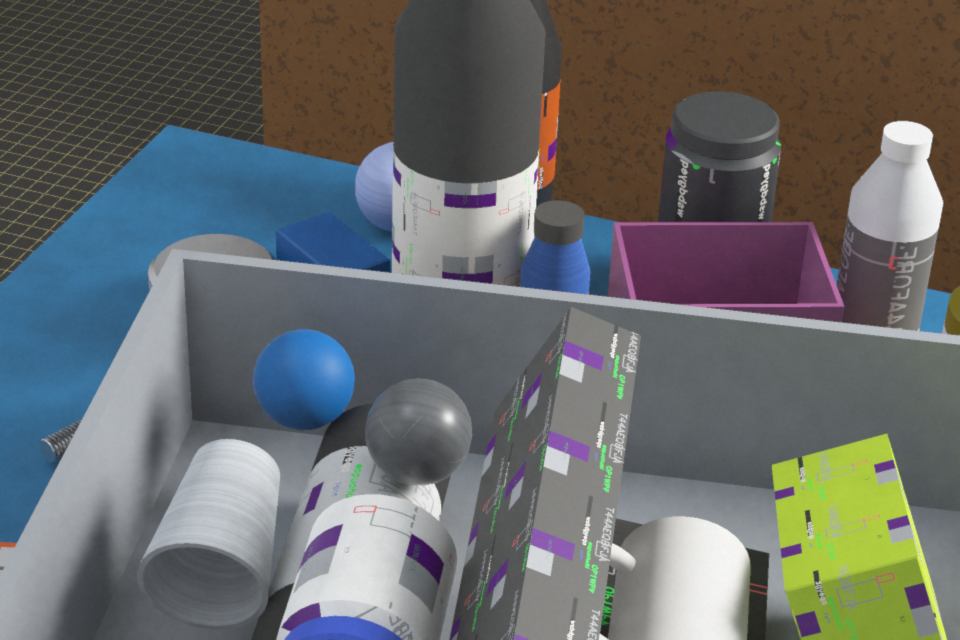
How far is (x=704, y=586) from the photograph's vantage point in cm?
95.2

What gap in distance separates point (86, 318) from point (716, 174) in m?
0.42

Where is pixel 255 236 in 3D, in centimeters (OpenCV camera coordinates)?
(-15.8, -5.9, 142.1)

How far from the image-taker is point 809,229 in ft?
4.21

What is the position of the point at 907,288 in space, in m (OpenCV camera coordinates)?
(0.273, -0.020, 1.286)

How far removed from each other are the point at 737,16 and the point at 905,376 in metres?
0.49

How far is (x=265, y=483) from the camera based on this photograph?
3.393 feet

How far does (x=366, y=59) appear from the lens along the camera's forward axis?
1684mm

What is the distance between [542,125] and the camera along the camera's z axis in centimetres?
138.1

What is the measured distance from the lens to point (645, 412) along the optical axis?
1.18 meters

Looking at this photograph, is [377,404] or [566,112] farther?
[566,112]

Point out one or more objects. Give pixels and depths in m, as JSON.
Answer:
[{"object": "mug", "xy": [680, 583], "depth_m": 0.952}]

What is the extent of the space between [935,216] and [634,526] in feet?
1.05

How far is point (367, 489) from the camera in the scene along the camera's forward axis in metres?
1.06

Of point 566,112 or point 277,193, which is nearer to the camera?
point 277,193

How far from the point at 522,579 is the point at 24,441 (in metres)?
0.46

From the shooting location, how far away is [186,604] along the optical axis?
102.9cm

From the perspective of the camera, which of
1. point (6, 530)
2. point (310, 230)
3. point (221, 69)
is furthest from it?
point (221, 69)
